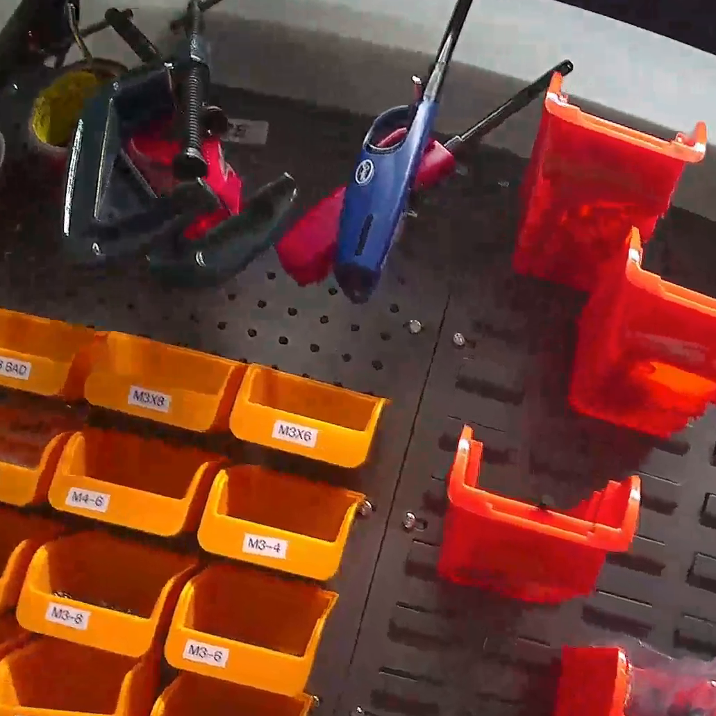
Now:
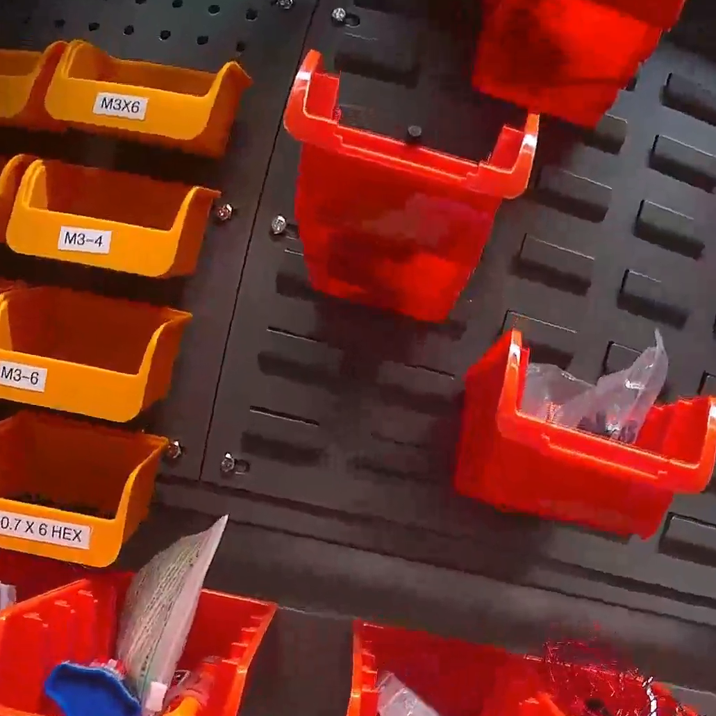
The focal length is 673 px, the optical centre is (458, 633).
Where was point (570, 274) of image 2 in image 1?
[646, 558]
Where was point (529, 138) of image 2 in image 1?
[633, 493]
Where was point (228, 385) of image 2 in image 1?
[362, 650]
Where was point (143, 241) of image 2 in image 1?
[313, 550]
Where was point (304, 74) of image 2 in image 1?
[463, 445]
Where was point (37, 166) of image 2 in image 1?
[223, 475]
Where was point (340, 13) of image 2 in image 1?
[460, 338]
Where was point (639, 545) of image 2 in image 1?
out of view
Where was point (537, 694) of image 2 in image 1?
out of view
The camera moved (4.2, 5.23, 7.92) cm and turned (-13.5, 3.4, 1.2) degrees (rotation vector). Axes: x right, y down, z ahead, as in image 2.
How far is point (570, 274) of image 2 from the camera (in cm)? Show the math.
Match in image 1: (646, 558)
Lens distortion: too large to triangulate
Estimated depth: about 42.9 cm
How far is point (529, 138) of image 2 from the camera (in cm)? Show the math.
Match in image 1: (633, 493)
Lens distortion: too large to triangulate
Estimated depth: about 26.6 cm
